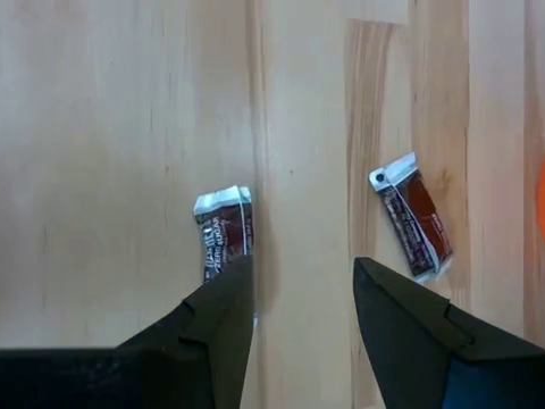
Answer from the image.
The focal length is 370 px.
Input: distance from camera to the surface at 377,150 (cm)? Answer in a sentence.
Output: It's 22.2 cm away.
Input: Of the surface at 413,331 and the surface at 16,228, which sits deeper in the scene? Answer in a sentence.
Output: I think the surface at 16,228.
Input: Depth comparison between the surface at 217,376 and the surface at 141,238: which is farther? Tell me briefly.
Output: Looks like the surface at 141,238.
